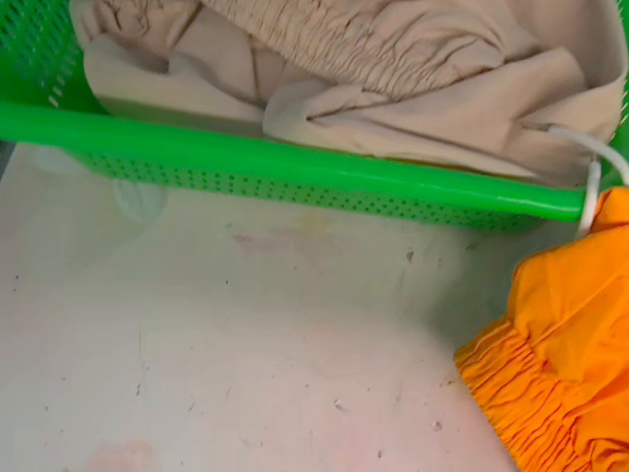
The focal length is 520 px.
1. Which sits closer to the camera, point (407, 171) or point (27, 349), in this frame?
Of point (27, 349) and point (407, 171), the one nearer the lens is point (407, 171).
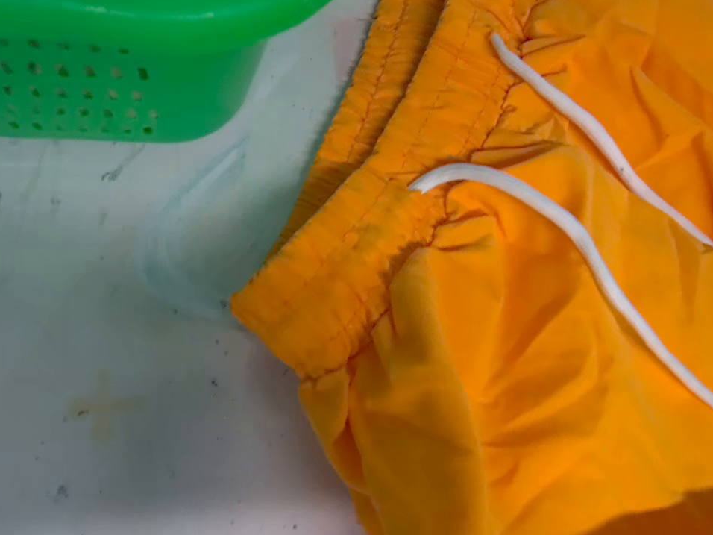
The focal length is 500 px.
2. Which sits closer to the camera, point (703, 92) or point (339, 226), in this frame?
Of point (339, 226) and point (703, 92), the one nearer the lens is point (339, 226).
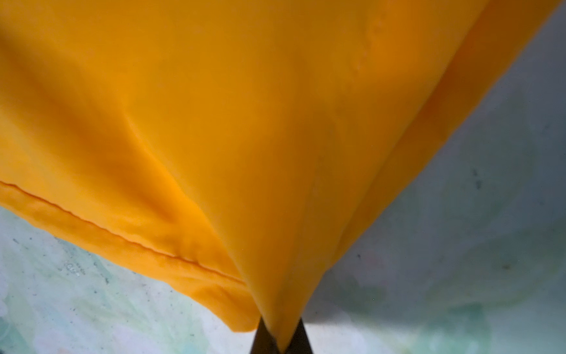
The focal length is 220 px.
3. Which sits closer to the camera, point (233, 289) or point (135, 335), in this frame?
Of point (135, 335) and point (233, 289), the one nearer the lens is point (233, 289).
